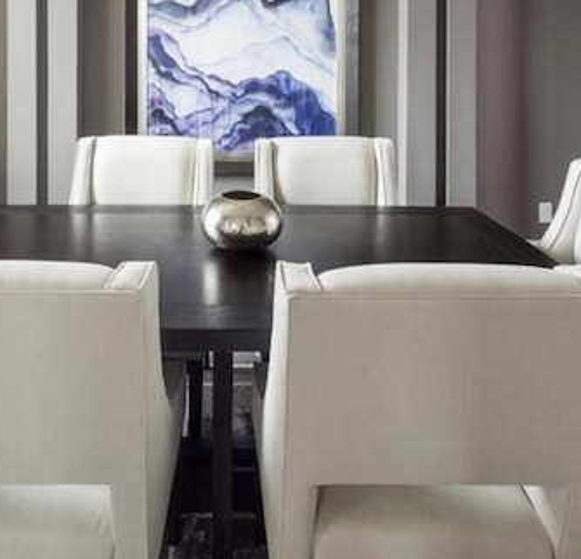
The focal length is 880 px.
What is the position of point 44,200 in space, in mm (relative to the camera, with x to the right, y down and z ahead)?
(-1277, -407, 4480)

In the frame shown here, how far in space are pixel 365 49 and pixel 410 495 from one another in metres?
3.47

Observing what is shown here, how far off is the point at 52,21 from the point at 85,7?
25 centimetres

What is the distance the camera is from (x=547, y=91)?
4.74 meters

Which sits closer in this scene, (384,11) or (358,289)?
(358,289)

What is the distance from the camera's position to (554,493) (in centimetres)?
142

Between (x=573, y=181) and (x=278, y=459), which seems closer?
(x=278, y=459)

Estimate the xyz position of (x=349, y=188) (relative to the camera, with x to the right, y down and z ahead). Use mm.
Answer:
(211, -328, 3158)

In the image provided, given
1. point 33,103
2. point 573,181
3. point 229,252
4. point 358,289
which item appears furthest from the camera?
point 33,103

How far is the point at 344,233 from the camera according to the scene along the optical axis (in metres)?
2.47

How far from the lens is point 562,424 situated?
1.34m

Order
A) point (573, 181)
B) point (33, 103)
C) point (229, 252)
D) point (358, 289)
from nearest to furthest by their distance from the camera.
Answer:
1. point (358, 289)
2. point (229, 252)
3. point (573, 181)
4. point (33, 103)

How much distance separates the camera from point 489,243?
7.68 feet

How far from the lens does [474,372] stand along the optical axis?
1.29 meters

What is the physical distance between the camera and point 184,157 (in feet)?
10.2

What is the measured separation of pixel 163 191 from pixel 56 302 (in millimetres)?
1898

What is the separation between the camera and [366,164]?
3.18m

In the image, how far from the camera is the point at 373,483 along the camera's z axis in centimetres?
134

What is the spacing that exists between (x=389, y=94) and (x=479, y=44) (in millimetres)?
556

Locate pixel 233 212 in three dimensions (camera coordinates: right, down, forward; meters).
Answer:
(-0.14, -0.17, 2.17)

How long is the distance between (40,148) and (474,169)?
2.23 metres

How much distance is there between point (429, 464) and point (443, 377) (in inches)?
5.5
